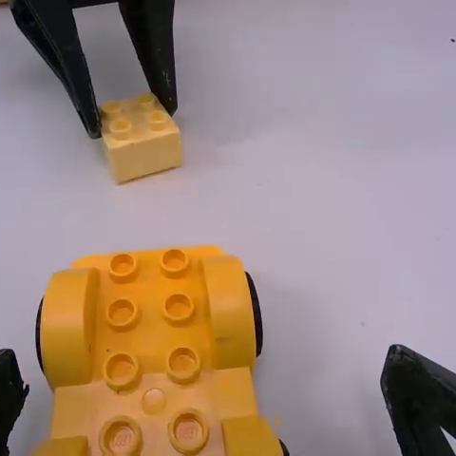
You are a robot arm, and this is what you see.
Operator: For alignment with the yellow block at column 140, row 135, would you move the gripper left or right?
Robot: Left
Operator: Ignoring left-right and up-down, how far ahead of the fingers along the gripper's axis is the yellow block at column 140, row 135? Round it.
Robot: 9 cm
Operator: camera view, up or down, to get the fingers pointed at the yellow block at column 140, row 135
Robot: Up
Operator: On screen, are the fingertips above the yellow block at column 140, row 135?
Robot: No
